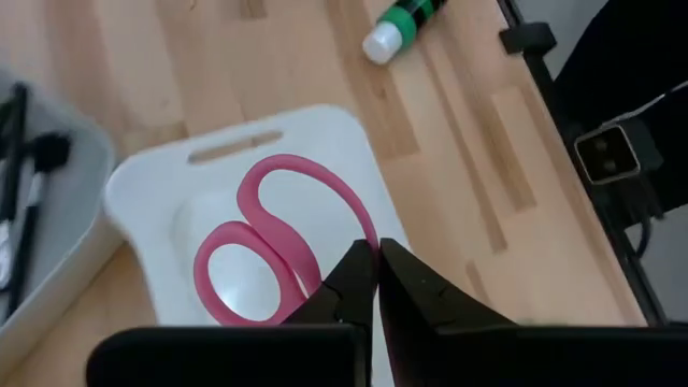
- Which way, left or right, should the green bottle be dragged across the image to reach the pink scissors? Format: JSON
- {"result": "left"}
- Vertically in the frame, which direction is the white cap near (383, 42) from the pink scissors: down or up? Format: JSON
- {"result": "up"}
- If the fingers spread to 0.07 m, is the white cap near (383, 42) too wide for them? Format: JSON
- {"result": false}
